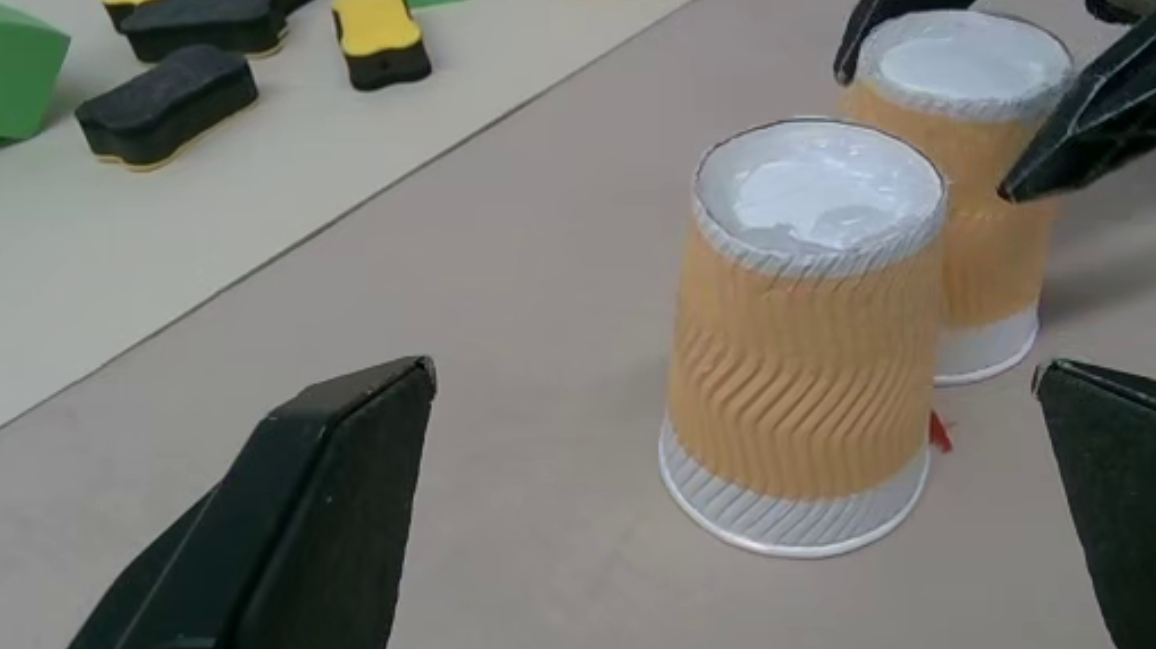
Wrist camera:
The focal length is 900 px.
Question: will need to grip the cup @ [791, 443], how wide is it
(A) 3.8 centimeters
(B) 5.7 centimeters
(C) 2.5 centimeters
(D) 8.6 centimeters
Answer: B

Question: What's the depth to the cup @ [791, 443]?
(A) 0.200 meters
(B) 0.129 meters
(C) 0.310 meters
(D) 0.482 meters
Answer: A

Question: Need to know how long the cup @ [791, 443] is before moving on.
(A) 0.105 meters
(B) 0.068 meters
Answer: A

